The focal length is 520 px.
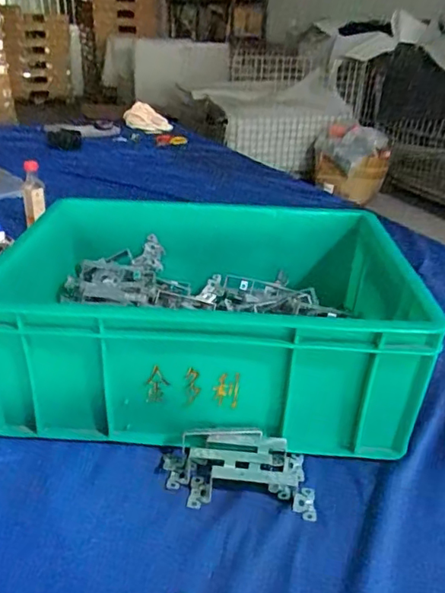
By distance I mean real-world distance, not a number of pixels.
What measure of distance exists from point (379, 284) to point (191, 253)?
0.804ft

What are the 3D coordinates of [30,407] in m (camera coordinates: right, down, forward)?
(-0.178, 0.103, 0.468)

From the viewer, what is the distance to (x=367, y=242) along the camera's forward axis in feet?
2.059

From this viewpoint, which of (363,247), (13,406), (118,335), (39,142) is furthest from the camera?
(39,142)

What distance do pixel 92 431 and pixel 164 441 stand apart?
6.9 cm

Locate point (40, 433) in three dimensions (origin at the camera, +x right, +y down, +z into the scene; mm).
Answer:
(-170, 128, 473)

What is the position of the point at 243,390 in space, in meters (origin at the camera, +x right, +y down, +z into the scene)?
(0.018, 0.082, 0.453)

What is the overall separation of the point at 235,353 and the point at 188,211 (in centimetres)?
28.5

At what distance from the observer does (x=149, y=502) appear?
0.432 metres

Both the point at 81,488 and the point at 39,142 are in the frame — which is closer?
the point at 81,488

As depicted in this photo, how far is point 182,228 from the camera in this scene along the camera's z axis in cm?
67.9

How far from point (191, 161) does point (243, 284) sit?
3.144 feet

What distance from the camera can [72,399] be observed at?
0.466 meters

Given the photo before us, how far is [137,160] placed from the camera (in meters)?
1.512

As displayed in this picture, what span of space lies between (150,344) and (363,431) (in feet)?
0.686

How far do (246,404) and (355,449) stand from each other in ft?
0.366

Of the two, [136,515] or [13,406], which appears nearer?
[136,515]

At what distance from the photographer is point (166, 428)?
476 millimetres

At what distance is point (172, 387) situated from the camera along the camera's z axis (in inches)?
17.84

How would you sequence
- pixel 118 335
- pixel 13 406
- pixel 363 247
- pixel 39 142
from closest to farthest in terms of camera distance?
1. pixel 118 335
2. pixel 13 406
3. pixel 363 247
4. pixel 39 142

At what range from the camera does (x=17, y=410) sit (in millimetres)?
474

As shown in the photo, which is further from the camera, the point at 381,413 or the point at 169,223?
the point at 169,223

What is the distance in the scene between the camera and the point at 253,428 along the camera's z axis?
47.0cm
